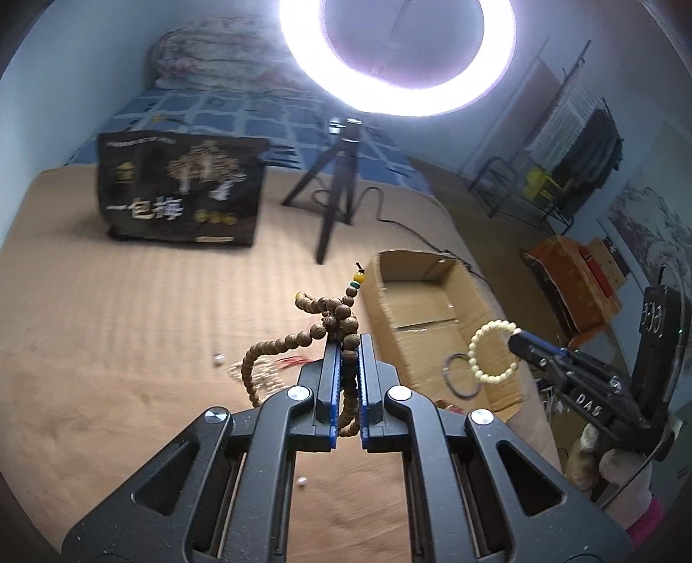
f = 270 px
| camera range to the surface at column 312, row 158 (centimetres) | 60.0 |
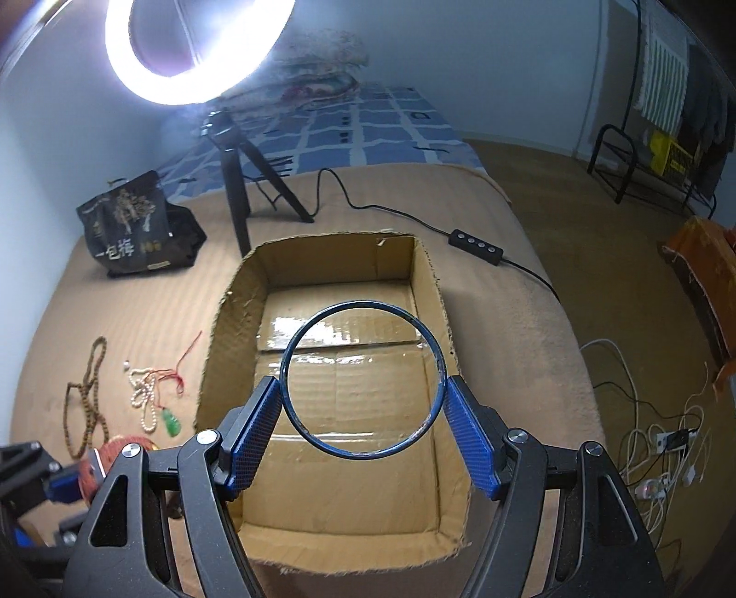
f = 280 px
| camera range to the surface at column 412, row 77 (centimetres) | 109.3 |
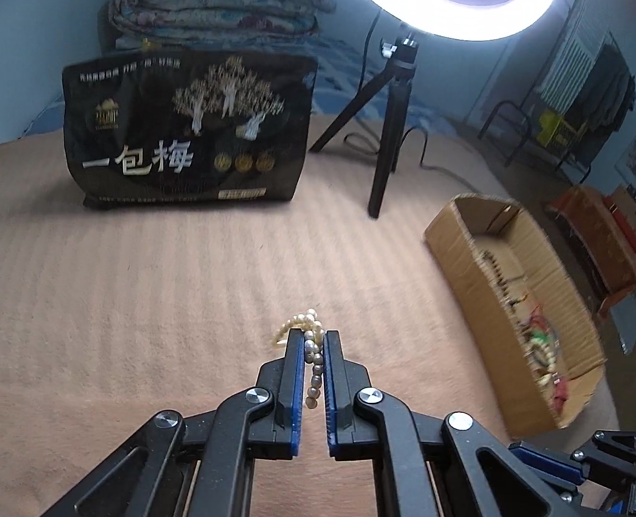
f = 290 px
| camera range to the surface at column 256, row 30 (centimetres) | 73.2 |
